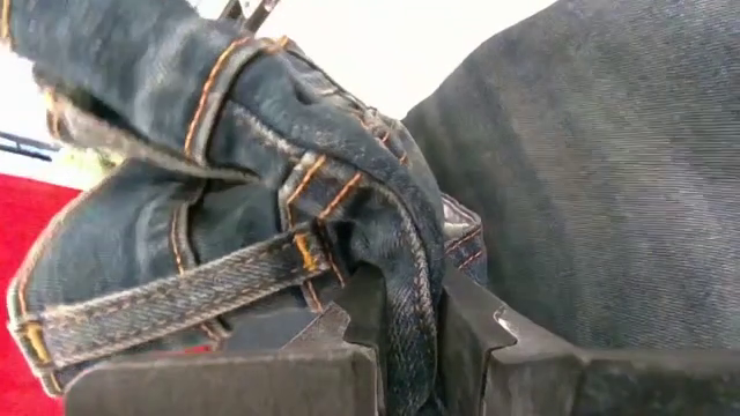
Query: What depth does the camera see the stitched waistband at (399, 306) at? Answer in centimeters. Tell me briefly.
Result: The stitched waistband at (399, 306) lies at roughly 8 cm from the camera.
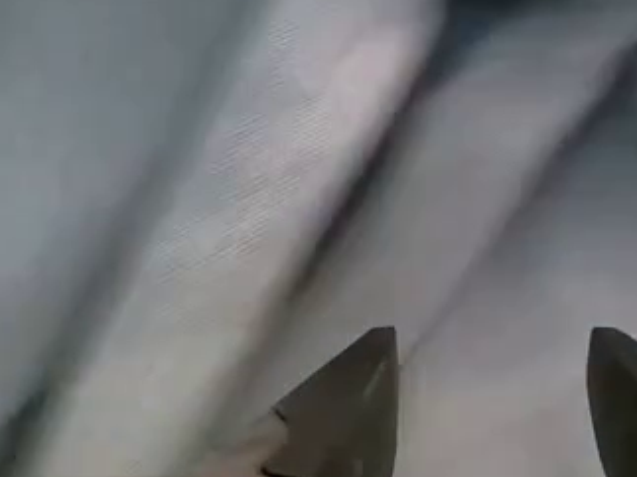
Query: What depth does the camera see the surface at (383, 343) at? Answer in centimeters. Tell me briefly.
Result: The surface at (383, 343) lies at roughly 10 cm from the camera.
